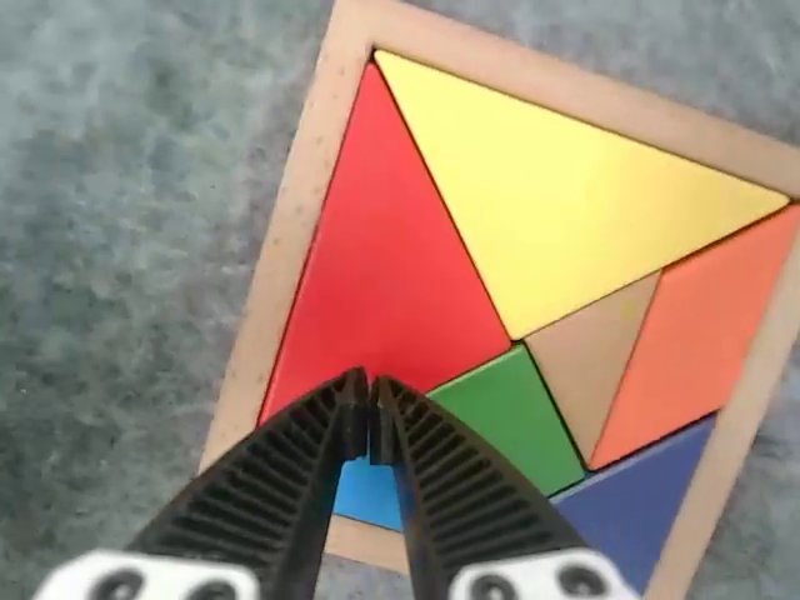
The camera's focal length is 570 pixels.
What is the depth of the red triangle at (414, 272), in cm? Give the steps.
Physical span ≈ 4.2 cm
Opposite edges: (313, 242), (488, 295)
Apparent span = sqrt((488 - 313)^2 + (295 - 242)^2) = 183 px
Depth = focal length * physical span / apparent span = 570 * 4.2 / 183 = 13.1 cm
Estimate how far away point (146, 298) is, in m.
0.137
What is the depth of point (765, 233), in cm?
13.0
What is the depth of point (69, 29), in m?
0.130
